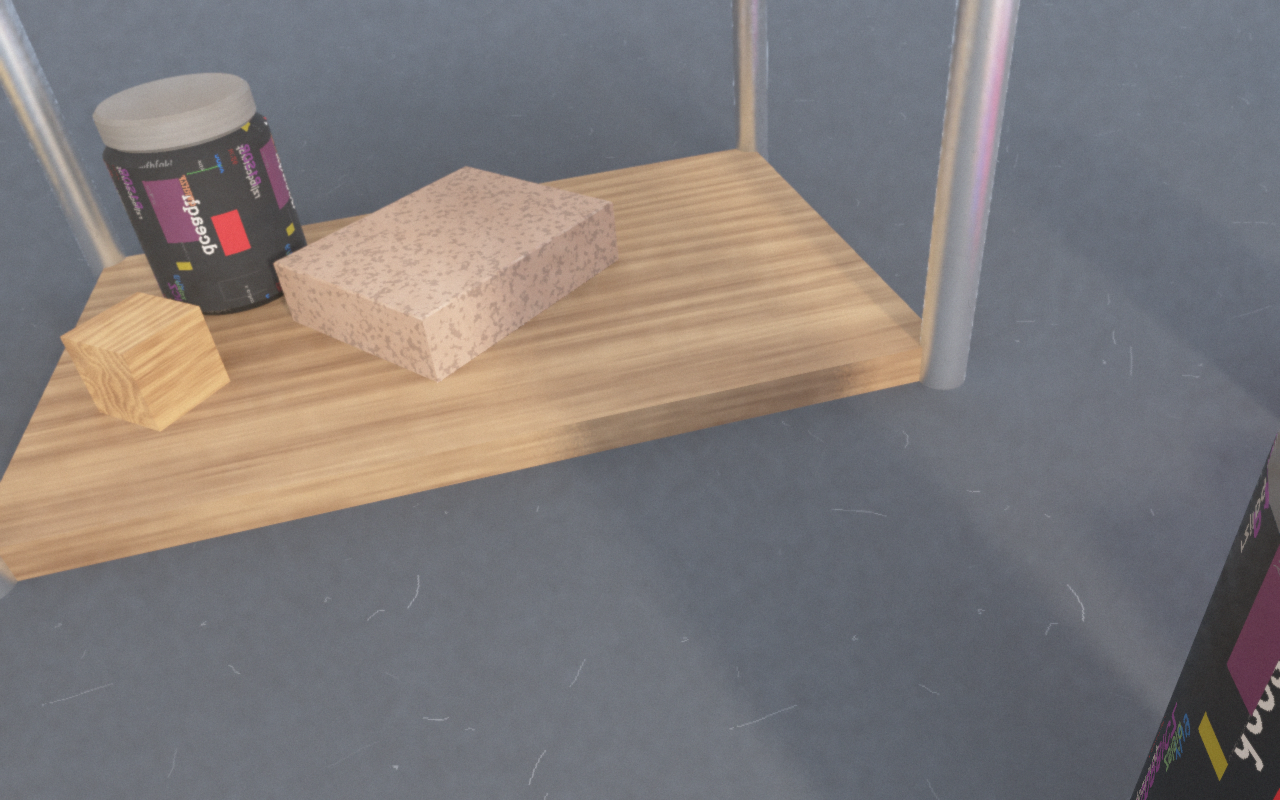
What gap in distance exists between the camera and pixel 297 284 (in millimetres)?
436

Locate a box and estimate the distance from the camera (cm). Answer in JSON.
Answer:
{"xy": [449, 268], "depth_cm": 41.9}

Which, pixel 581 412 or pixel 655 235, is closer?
pixel 581 412

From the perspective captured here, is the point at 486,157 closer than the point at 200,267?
No

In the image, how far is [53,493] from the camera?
366 millimetres

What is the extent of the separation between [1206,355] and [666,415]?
0.770ft

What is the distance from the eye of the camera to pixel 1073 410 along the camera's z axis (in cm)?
38.1

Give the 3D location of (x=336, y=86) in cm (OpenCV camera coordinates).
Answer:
(-26.8, -27.7, 83.0)

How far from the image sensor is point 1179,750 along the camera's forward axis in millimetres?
143

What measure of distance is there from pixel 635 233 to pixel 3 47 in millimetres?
322

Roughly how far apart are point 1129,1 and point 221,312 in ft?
2.635

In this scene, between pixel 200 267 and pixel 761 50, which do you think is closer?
pixel 200 267

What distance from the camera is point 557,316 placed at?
442 millimetres

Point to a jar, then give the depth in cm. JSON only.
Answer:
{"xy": [202, 189], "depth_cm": 42.9}

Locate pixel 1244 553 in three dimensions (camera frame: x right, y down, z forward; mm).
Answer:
(81, 21, 126)

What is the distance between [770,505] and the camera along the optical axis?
35.1 cm

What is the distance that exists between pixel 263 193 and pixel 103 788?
0.905ft

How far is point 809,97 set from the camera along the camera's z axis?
704 mm

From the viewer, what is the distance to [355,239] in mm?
452
